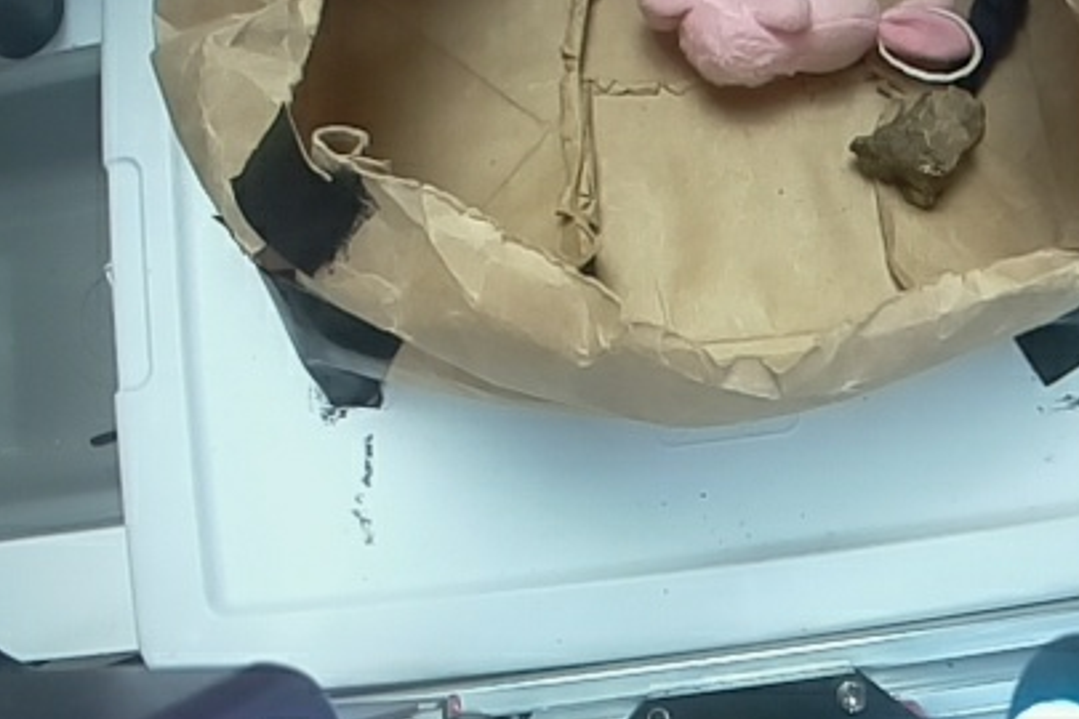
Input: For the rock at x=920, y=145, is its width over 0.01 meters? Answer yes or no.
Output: yes
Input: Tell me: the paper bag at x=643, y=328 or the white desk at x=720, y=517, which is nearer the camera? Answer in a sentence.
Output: Of the white desk at x=720, y=517 and the paper bag at x=643, y=328, the one nearer the lens is the paper bag.
